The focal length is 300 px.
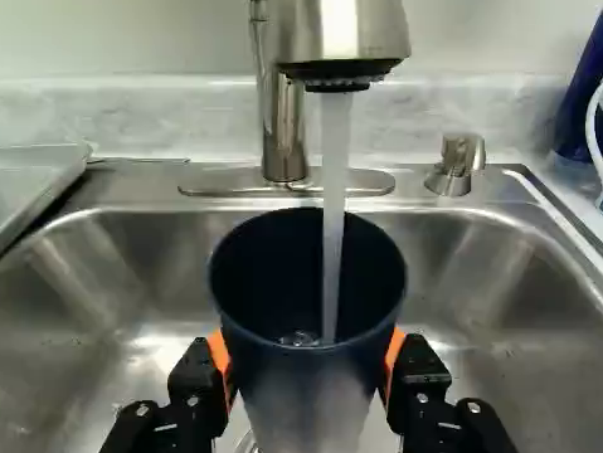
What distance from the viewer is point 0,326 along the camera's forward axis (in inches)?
10.40

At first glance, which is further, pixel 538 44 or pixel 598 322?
pixel 538 44

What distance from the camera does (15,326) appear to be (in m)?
0.277

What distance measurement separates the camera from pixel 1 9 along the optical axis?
14.30 inches

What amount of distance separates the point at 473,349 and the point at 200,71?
1.617ft

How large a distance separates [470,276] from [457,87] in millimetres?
228

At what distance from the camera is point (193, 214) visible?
1.117 feet

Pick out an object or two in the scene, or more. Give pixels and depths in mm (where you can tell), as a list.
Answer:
- running water (334,224)
- cup (306,414)
- sink (161,263): 369 mm
- faucet (338,19)

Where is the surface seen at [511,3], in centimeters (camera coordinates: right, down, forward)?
(23.2, -24.5, 36.0)

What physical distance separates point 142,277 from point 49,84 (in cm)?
26.3

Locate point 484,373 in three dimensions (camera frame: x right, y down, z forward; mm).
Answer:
(225, 180, 345)

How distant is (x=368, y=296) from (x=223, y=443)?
1.013ft

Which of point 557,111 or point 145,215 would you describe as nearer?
point 145,215

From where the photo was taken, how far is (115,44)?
1.267ft

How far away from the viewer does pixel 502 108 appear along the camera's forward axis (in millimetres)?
397

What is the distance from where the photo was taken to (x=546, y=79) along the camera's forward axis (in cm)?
38.4

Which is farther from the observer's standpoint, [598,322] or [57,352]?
[57,352]

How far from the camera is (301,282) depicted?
15.0 centimetres
